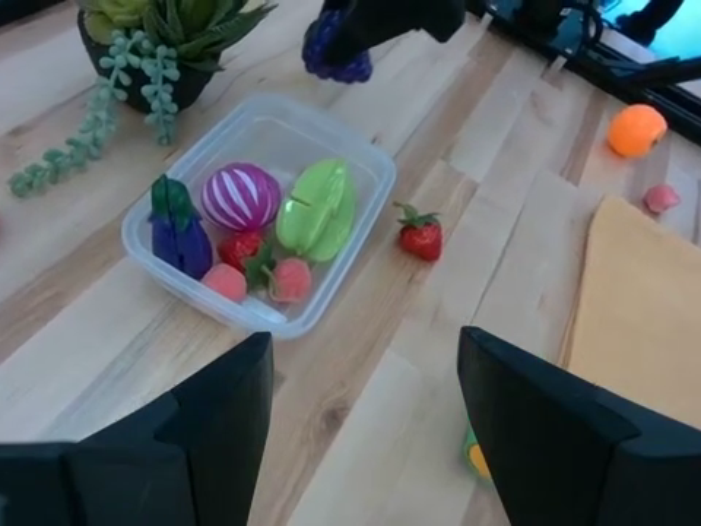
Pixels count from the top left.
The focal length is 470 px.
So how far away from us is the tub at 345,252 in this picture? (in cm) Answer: About 29.7 cm.
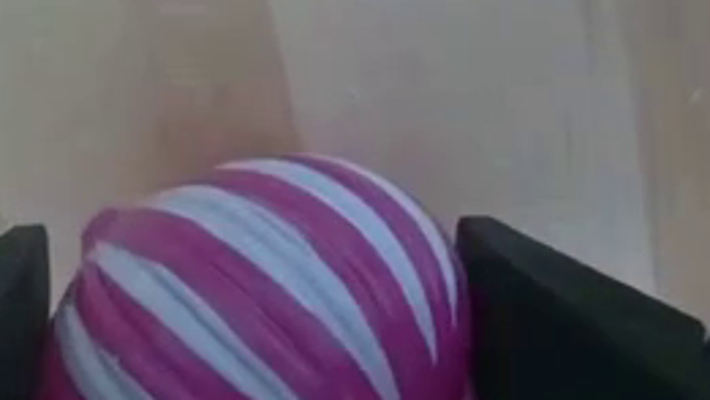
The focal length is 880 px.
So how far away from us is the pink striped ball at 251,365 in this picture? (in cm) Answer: About 8.1 cm.
